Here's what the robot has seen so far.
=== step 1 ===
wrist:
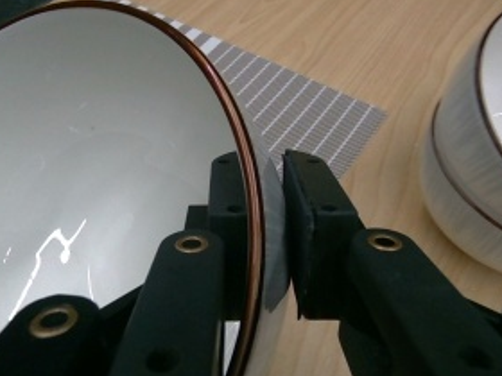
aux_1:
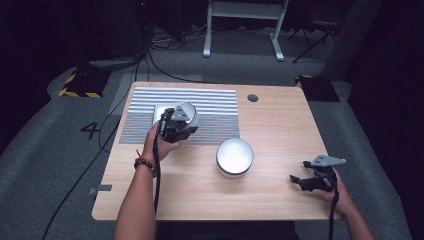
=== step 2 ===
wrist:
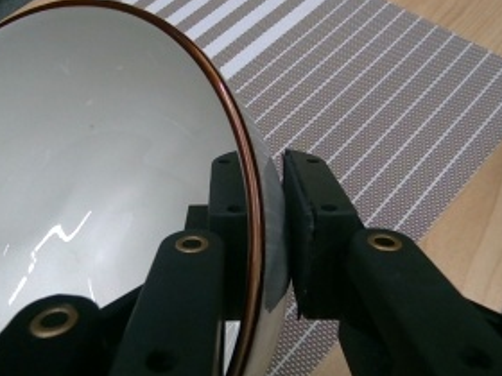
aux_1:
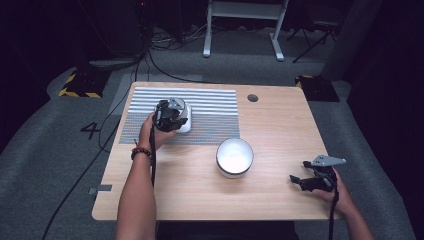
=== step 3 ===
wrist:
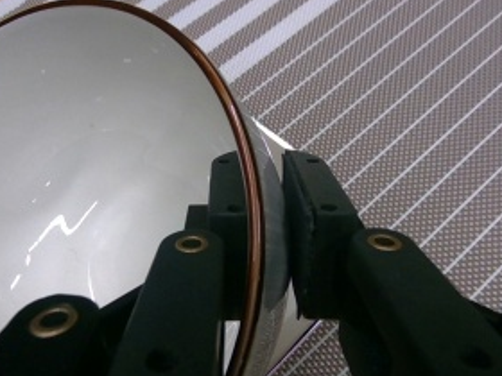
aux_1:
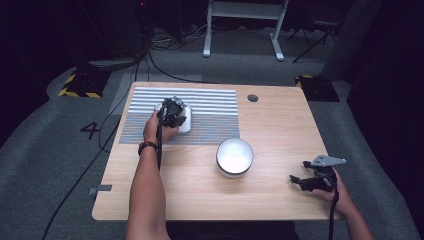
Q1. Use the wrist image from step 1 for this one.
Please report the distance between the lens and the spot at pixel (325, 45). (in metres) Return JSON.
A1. {"result_m": 0.333}

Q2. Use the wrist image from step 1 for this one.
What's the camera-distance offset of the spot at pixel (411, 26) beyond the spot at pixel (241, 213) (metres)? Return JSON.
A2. {"result_m": 0.265}

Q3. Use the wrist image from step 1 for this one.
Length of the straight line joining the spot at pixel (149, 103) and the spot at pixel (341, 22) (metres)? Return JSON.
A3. {"result_m": 0.267}

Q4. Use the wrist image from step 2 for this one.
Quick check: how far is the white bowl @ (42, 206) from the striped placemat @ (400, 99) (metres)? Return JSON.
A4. {"result_m": 0.209}

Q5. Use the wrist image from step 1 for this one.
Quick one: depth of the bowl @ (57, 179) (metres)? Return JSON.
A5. {"result_m": 0.161}

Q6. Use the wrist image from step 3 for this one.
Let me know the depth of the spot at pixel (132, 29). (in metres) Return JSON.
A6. {"result_m": 0.112}

